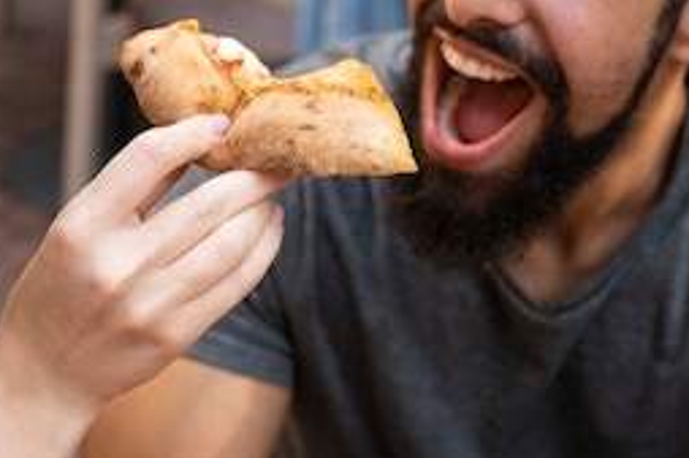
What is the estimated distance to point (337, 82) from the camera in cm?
134

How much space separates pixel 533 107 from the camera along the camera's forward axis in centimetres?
181

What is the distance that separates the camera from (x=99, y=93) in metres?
4.09

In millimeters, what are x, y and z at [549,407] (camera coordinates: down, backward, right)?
(203, -1858, 230)

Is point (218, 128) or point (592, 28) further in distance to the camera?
point (592, 28)

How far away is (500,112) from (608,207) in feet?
0.54

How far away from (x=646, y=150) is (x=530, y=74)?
190mm

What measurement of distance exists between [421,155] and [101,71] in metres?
2.46

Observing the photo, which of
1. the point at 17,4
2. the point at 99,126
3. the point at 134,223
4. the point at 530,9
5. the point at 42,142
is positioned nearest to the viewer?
the point at 134,223

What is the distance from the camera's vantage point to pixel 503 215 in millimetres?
1784

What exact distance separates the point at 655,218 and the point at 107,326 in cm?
81

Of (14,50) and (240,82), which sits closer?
(240,82)

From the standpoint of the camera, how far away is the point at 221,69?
139cm

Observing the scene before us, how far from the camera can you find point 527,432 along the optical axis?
1866mm

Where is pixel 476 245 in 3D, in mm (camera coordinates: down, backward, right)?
(17, -1783, 143)

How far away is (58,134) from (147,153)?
4265mm

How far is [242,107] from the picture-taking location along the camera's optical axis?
1325mm

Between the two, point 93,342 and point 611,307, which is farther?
point 611,307

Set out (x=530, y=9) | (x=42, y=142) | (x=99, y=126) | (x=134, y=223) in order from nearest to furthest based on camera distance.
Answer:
(x=134, y=223) < (x=530, y=9) < (x=99, y=126) < (x=42, y=142)

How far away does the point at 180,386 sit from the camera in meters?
1.80

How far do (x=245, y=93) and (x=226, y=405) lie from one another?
0.57 m

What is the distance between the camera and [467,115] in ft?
6.15

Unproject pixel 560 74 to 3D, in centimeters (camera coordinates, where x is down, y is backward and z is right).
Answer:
(-17, -178, 23)
